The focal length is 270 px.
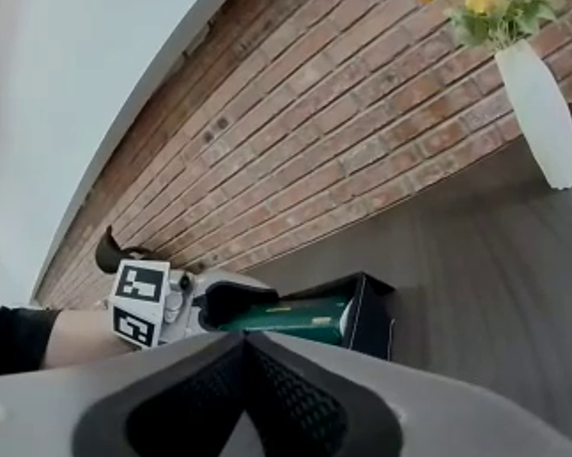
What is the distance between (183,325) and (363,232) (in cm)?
46.7

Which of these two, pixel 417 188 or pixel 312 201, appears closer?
pixel 417 188

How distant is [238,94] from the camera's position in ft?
2.15

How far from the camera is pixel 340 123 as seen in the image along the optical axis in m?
0.61

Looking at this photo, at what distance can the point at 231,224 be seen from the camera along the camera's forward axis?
86.2cm

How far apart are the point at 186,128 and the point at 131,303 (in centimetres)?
65.6

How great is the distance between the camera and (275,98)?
0.63 m

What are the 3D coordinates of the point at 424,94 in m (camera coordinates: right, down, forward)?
(0.305, -0.281, 0.515)

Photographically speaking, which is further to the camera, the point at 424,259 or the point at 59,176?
the point at 59,176

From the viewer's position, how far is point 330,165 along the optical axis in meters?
0.66

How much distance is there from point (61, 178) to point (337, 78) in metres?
1.20

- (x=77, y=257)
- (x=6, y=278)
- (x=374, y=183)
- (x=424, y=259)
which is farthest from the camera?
(x=6, y=278)

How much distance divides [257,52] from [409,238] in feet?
1.82

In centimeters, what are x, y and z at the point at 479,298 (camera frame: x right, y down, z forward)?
(22.0, 8.2, 27.6)

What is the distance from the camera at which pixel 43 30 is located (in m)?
0.62

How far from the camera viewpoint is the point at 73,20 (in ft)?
1.85

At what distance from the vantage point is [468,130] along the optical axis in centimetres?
51.4

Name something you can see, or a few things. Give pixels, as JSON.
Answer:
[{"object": "packet", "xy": [300, 321]}]
